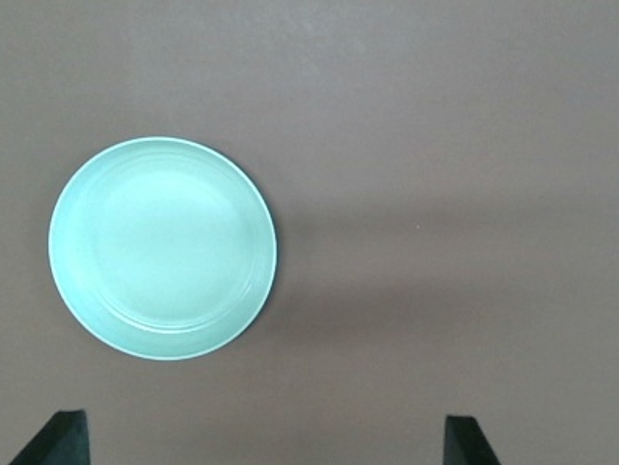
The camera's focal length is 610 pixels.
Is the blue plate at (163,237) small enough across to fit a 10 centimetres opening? no
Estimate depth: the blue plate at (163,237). The depth is 54.2 centimetres.
